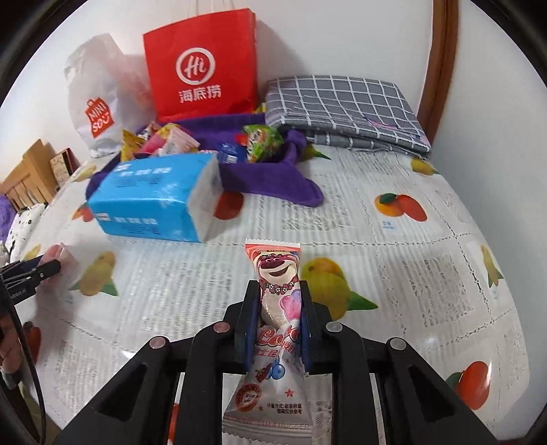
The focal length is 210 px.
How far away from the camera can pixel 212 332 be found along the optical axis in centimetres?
7.3

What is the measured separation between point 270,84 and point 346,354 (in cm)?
52.2

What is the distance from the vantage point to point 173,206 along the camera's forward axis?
171 millimetres

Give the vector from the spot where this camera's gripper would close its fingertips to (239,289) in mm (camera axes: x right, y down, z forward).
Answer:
(-35, 12, 44)

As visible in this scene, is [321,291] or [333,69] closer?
[321,291]

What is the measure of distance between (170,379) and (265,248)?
9.8cm

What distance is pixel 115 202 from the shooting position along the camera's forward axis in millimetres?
173

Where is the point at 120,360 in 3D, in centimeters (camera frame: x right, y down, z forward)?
(-13.6, 10.9, 11.7)

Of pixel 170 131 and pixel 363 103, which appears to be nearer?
pixel 170 131

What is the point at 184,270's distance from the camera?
0.606 ft

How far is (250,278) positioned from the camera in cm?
18.2

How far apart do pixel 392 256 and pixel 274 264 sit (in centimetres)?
14.1

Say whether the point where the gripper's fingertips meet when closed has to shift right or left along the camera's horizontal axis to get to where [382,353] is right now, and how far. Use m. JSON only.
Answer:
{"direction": "right", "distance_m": 0.039}

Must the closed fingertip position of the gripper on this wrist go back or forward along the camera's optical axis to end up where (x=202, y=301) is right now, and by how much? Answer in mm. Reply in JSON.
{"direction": "forward", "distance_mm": 35}

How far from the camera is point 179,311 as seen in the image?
0.511 feet

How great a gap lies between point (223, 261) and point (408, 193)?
0.27 m

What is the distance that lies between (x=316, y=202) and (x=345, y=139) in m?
0.18

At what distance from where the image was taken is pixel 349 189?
10.48 inches

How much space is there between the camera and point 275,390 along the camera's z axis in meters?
0.07

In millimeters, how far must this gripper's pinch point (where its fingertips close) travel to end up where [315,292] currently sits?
54

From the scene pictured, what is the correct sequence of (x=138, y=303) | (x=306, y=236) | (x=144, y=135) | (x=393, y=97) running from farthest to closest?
(x=393, y=97) > (x=144, y=135) > (x=306, y=236) > (x=138, y=303)

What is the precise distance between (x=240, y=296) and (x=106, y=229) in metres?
0.20

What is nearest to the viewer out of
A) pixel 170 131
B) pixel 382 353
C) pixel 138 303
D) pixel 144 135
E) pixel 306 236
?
pixel 382 353

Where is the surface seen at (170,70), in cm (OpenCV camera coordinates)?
(-22.3, -33.5, 29.2)

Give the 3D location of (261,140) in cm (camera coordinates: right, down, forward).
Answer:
(-2.2, -11.7, 24.7)

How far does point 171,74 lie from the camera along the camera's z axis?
0.984 feet

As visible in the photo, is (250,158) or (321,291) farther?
(250,158)
